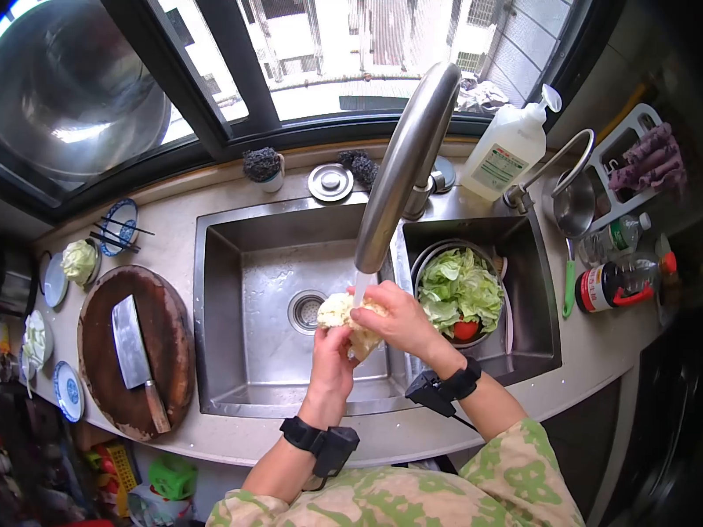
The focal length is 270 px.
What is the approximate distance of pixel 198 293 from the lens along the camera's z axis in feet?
1.541

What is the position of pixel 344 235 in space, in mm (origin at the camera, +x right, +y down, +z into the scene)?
(-19, -72, 706)

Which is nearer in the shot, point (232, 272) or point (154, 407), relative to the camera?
point (154, 407)

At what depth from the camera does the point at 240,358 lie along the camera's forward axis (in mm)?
592

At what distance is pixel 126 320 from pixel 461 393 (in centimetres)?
60.8

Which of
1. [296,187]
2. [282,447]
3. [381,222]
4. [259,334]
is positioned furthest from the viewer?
[259,334]

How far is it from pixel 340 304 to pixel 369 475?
0.250 meters

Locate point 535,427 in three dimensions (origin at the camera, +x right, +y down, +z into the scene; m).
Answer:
(0.242, 0.203, 0.237)

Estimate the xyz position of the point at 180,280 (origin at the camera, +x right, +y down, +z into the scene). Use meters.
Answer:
(-0.348, 0.033, 0.474)

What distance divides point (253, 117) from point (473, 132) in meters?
0.458

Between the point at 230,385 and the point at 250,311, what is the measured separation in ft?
0.642

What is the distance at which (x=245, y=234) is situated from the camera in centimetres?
66.9

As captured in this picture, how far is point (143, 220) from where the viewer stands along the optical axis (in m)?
0.501

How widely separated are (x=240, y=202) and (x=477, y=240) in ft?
2.071

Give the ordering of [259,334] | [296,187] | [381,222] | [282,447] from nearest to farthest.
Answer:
[381,222] < [282,447] < [296,187] < [259,334]

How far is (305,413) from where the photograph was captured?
0.297 metres

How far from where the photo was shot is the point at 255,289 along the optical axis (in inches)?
25.60

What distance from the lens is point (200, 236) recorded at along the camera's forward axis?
499 mm

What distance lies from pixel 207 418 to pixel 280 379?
0.733ft

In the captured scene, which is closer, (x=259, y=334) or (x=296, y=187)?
(x=296, y=187)

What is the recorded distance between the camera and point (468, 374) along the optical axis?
0.285m

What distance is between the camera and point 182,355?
0.390 metres
